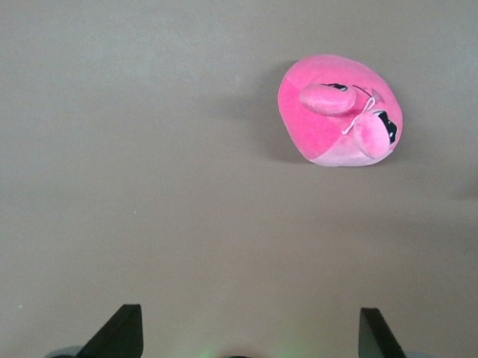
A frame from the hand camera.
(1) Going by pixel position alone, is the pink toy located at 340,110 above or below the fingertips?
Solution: In the frame, the pink toy located at 340,110 is above the fingertips.
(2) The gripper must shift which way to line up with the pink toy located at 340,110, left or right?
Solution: For the pink toy located at 340,110, it's right.
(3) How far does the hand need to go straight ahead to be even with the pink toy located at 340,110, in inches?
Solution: 9.8 inches from the fingertips.
